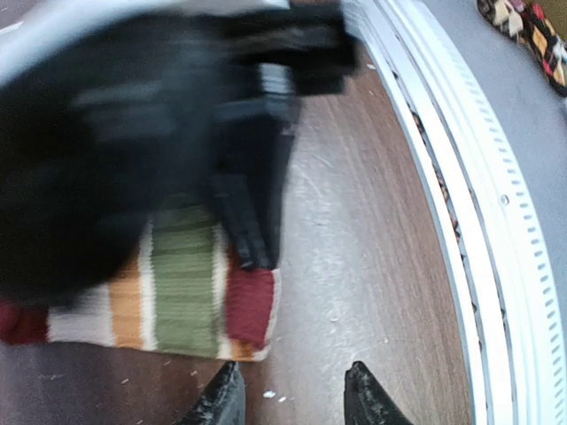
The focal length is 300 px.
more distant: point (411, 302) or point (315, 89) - Point (411, 302)
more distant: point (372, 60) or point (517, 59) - Point (517, 59)
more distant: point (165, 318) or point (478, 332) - Point (478, 332)
